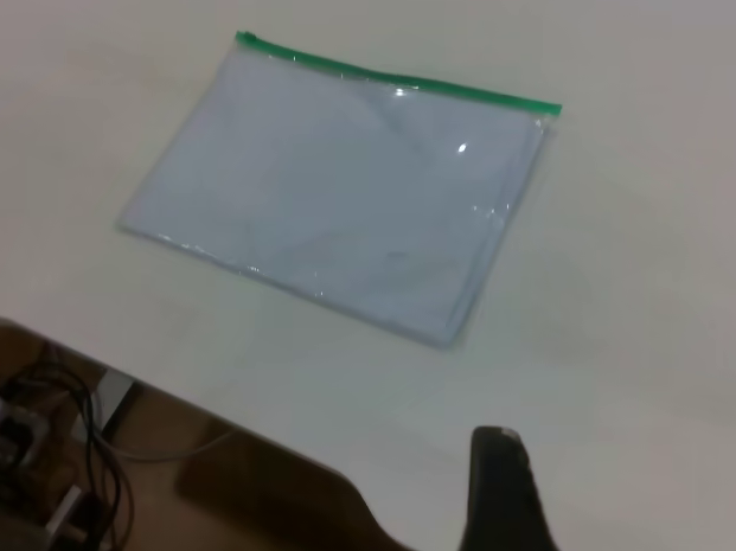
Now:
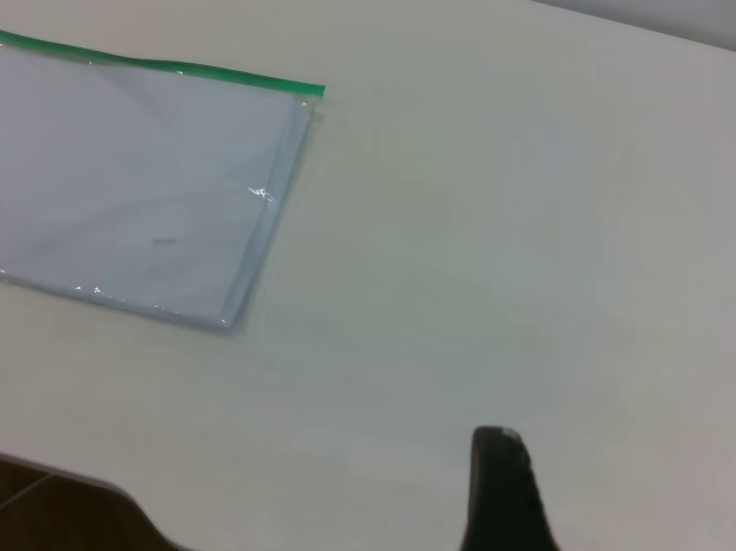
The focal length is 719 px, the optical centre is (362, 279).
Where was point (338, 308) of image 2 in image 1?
[554, 338]
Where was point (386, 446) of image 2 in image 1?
[591, 482]
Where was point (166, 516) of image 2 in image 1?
[383, 509]
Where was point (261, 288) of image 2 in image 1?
[481, 309]
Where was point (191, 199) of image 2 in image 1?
[423, 216]
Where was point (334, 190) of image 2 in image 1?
[562, 215]
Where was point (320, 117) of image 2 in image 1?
[554, 133]
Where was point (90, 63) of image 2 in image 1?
[344, 78]
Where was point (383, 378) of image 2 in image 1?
[594, 414]
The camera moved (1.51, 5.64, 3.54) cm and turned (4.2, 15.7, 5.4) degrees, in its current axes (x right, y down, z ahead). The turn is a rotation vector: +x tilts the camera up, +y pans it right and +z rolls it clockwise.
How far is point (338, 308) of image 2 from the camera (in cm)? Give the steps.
In image 1: (554, 338)
Lens distortion: small
Corrected for the turn = (554, 338) rotated by (-4.2, -15.7, -5.4) degrees = (360, 380)
Disparity in y = 380 - 308 = 72 px
Pixels from centre = 380 - 279 = 101 px
Depth = (focal length × move down - pixels from centre × move ahead) / disparity = (719 × 5.64 - 101 × 3.54) / 72 = (4055.16 - 357.54) / 72 = 3697.62 / 72 = 51.4 cm
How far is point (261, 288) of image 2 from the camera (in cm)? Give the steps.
In image 1: (481, 309)
Lens distortion: small
Corrected for the turn = (481, 309) rotated by (-4.2, -15.7, -5.4) degrees = (288, 360)
Disparity in y = 360 - 288 = 72 px
Pixels from centre = 360 - 279 = 81 px
Depth = (focal length × move down - pixels from centre × move ahead) / disparity = (719 × 5.64 - 81 × 3.54) / 72 = (4055.16 - 286.74) / 72 = 3768.42 / 72 = 52.3 cm
